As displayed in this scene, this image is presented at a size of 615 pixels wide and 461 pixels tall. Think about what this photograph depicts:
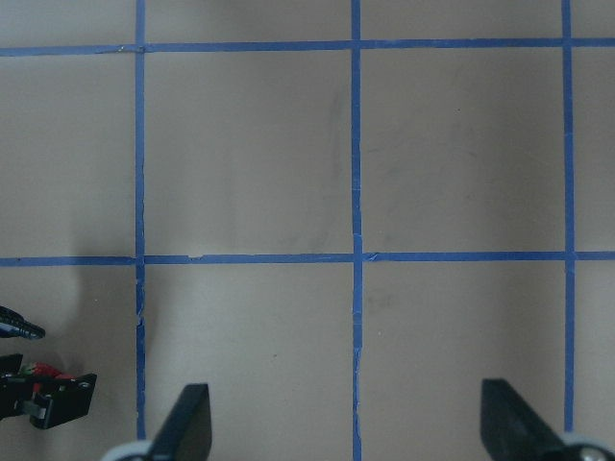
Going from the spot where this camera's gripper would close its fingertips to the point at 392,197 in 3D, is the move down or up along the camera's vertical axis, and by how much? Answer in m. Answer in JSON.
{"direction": "up", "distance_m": 0.096}

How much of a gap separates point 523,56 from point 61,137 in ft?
1.701

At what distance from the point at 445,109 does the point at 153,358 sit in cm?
42.6

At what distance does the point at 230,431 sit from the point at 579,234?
44.5 cm

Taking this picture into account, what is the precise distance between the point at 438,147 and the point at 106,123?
1.212 ft

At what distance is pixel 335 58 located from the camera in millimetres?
492

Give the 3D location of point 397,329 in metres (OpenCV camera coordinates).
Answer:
(0.098, 0.108, 0.495)

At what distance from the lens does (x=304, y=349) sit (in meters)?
0.496

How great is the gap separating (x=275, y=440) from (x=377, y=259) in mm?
231

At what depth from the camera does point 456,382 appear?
49.5cm

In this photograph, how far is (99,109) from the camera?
1.625 ft

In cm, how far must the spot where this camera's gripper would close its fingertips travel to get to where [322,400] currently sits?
36.0

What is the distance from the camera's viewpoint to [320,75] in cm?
49.3

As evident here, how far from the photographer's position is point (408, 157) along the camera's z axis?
493mm

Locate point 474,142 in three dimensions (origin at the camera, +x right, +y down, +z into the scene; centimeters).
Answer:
(18.2, -9.9, 49.2)

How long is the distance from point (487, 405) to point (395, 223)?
0.362m

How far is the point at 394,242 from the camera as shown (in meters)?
0.494

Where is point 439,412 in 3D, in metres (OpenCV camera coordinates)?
(0.145, 0.200, 0.495)

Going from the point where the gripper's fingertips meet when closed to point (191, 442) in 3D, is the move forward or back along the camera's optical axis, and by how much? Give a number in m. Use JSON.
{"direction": "back", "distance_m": 0.037}

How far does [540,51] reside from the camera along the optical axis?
1.606ft

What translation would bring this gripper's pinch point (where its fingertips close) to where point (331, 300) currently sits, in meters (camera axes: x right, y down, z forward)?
(0.012, 0.018, 0.335)

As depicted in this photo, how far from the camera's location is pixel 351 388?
496 millimetres
